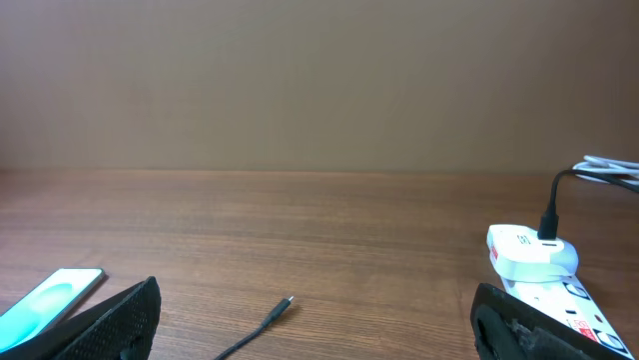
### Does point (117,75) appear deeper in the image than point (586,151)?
yes

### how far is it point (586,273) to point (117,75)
approx. 81.5 cm

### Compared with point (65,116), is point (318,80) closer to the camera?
yes

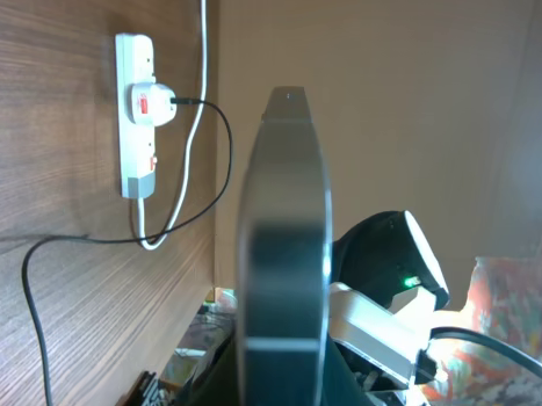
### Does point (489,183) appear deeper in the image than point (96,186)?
yes

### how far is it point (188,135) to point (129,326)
approx. 34.6 cm

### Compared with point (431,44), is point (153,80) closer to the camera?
yes

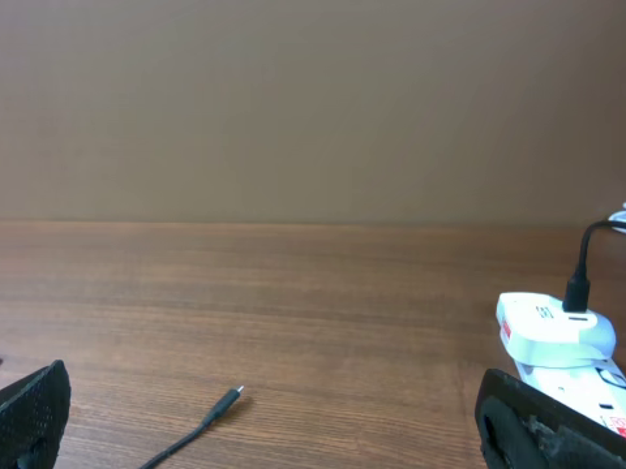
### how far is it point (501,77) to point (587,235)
approx. 22.2 cm

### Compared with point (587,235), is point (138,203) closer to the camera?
no

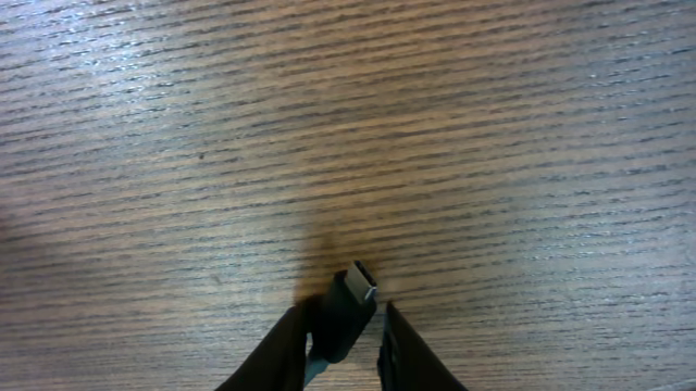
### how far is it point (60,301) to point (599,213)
approx. 14.1 cm

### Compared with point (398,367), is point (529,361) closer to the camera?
no

